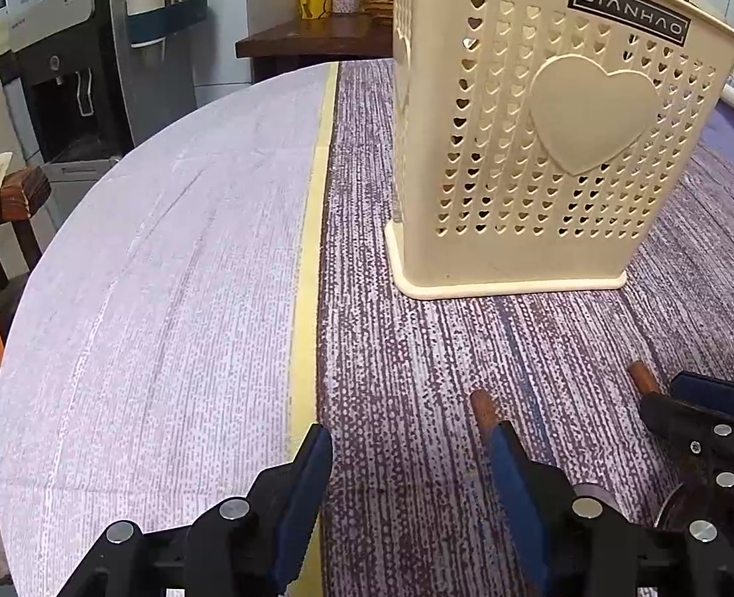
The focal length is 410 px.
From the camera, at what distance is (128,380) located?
0.159m

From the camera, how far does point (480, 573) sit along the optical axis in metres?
0.107

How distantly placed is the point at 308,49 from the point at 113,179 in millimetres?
552

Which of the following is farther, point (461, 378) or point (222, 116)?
point (222, 116)

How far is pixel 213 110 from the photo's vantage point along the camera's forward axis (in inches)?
14.54

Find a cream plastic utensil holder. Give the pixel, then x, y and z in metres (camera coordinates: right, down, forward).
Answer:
(547, 113), at (0.060, -0.066, 0.121)

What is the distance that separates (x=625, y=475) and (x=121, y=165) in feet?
1.371

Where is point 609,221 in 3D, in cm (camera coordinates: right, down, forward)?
(11.2, -3.8, 16.3)

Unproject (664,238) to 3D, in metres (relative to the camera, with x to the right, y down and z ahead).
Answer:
(0.210, -0.047, 0.232)

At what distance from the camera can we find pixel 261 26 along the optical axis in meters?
0.758

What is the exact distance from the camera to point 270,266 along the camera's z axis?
0.206 metres

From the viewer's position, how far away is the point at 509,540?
113mm

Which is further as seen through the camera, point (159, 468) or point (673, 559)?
point (159, 468)

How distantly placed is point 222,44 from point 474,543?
39.03 inches

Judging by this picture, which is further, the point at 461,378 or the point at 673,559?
the point at 461,378

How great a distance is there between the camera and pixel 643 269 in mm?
208

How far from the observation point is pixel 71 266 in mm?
216

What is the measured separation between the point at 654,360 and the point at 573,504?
0.441 feet
